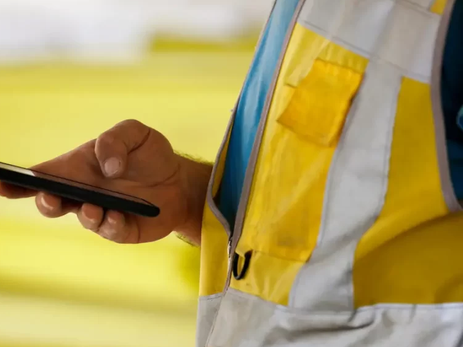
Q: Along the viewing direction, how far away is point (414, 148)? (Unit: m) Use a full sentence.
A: Measured from the camera, point (414, 148) is 0.623 metres away.
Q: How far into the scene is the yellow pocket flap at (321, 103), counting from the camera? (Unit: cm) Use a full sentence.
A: The yellow pocket flap at (321, 103) sits 65.2 centimetres from the camera.
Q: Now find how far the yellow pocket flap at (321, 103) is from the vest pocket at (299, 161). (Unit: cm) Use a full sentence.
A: The 3D distance between the vest pocket at (299, 161) and the yellow pocket flap at (321, 103) comes to 4.5 centimetres.
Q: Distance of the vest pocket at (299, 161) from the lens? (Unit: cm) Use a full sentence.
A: The vest pocket at (299, 161) has a depth from the camera of 65.9 centimetres.
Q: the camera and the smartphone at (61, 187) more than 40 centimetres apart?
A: Yep.
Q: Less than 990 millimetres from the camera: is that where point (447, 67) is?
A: Yep.
